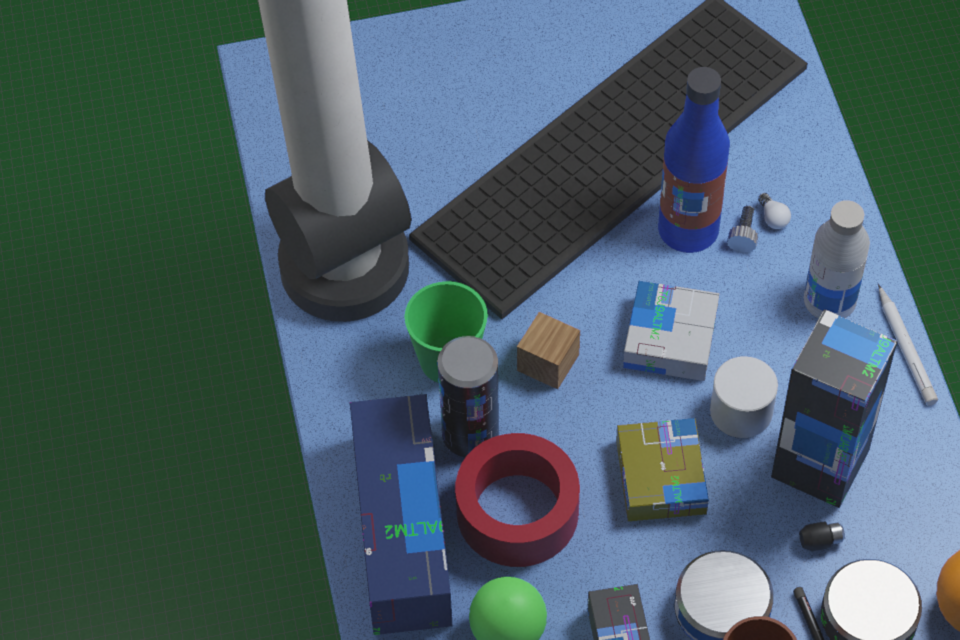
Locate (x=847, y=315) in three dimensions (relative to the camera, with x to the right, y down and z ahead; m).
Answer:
(0.350, -0.004, 2.210)

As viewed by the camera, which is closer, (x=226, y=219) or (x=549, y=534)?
(x=549, y=534)

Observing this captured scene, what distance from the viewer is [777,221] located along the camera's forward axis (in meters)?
2.250

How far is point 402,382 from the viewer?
2.182 m

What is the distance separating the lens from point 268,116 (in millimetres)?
2353

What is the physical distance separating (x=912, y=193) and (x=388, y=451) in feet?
4.574

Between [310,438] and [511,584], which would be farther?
[310,438]

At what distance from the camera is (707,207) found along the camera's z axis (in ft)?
7.202

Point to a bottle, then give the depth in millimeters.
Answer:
(837, 262), 2128 millimeters

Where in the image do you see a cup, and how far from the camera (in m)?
[442, 320], 2.185 m

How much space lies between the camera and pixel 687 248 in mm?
2249

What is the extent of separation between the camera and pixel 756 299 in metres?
2.225

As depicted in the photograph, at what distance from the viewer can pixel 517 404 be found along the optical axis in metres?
2.167

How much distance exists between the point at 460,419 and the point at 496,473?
0.232ft

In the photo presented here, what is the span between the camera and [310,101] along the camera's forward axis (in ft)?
6.528

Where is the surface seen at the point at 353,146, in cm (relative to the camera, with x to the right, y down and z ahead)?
(-11.2, -15.4, 205.6)

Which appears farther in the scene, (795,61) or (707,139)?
(795,61)

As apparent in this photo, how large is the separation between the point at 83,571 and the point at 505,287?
967 mm

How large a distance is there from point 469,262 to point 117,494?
943 mm
